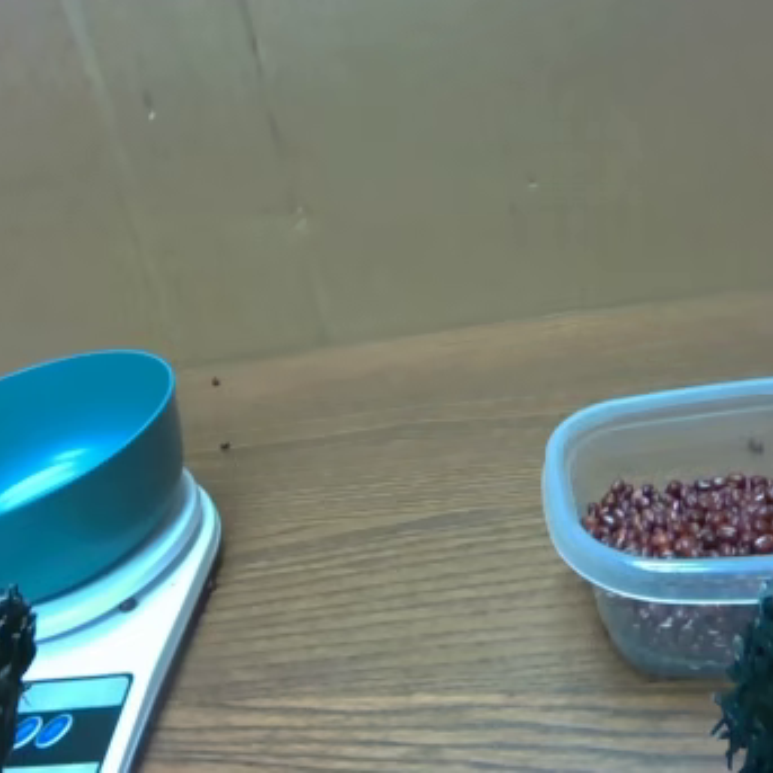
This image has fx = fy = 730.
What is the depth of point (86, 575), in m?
0.340
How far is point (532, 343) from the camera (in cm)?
56.8
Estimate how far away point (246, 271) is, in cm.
62.7
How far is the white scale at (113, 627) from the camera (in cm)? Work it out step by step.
True size ≈ 6.7 cm
Opposite edges: (46, 601), (177, 655)
Size in the image = √((177 − 46)² + (655 − 601)²) = 142 px
Depth = focal length × true size ÷ size in the image = 730 × 6.7 ÷ 142 = 34.4 cm
